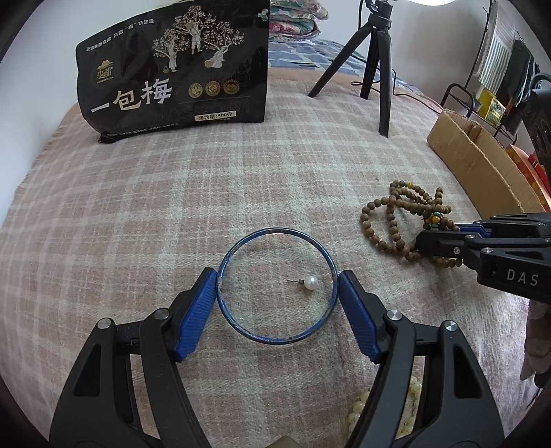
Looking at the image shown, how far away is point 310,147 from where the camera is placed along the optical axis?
206 millimetres

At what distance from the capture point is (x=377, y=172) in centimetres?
19.5

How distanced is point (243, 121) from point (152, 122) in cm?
11.0

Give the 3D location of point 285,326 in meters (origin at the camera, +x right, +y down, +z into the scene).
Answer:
(0.005, 0.063, 0.111)

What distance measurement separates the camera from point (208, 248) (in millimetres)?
135

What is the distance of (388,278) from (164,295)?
0.149 metres

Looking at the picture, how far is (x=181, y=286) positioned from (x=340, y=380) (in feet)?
0.367

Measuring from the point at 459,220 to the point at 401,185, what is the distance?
8.5cm

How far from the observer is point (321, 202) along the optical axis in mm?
165

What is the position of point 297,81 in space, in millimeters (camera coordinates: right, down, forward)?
(38, -248, 328)

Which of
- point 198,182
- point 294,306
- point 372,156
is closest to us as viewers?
point 294,306

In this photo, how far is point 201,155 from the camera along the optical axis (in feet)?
0.613

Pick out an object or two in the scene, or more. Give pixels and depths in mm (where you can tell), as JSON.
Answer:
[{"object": "black tripod", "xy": [375, 59]}, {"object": "pearl earring", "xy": [310, 282], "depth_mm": 123}, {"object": "black snack bag", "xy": [176, 65], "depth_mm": 164}, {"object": "blue bangle", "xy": [276, 285]}]

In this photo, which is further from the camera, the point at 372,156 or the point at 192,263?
the point at 372,156

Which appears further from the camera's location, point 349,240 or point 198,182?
point 198,182

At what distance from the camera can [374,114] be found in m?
0.285

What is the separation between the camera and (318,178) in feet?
0.591

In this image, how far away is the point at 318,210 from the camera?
160mm
